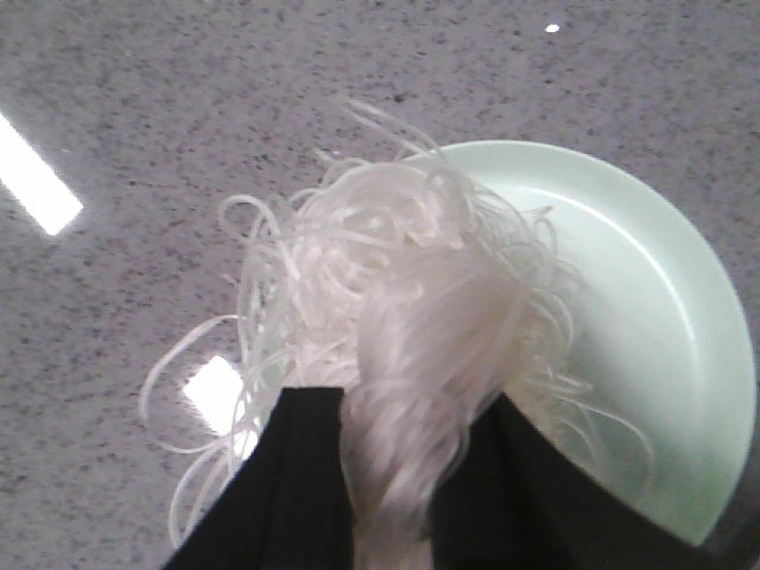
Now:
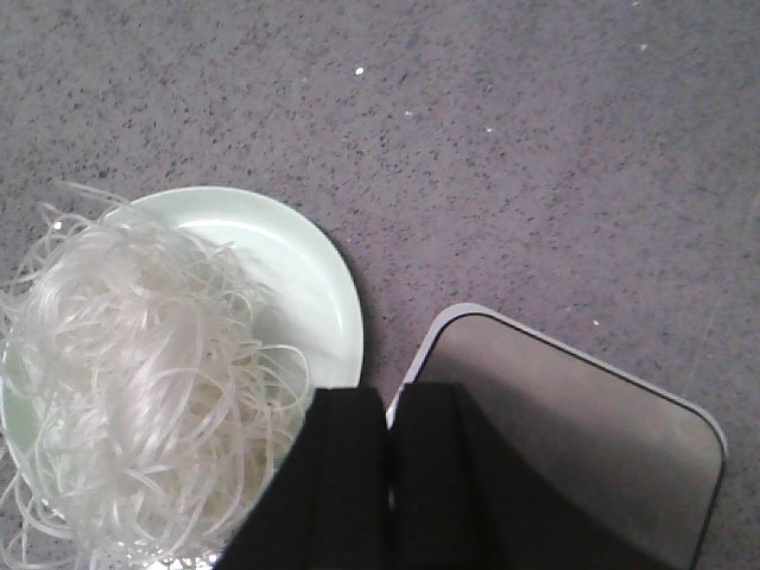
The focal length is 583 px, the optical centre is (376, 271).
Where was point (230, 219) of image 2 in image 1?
[563, 193]
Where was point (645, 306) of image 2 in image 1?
out of view
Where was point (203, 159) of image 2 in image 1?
[529, 103]
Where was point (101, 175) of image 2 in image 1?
[397, 99]
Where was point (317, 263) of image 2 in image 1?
[686, 285]
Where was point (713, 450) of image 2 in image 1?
out of view
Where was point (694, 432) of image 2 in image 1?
out of view
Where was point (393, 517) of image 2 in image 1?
on the gripper
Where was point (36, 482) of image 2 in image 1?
hidden
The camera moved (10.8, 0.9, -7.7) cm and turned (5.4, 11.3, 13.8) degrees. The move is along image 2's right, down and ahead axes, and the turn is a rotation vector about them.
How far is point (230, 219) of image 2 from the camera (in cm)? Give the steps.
Match in image 1: (563, 193)
Lens distortion: small
Without the rotation = (563, 193) rotated by (-5.4, -11.3, -13.8) degrees = (426, 223)
Shift in x = 426 - 230 = 196 px
Pixels from centre = 426 - 376 = 50 px
Depth = (focal length · move right - pixels from centre · move ahead) / shift = (583 · 10.8 - 50 · (-7.7)) / 196 = (6296.4 - (-385)) / 196 = 6681.4 / 196 = 34.1 cm
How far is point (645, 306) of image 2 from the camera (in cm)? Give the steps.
Match in image 1: out of view, so can't triangulate
Depth by eye ≈ 32.8 cm
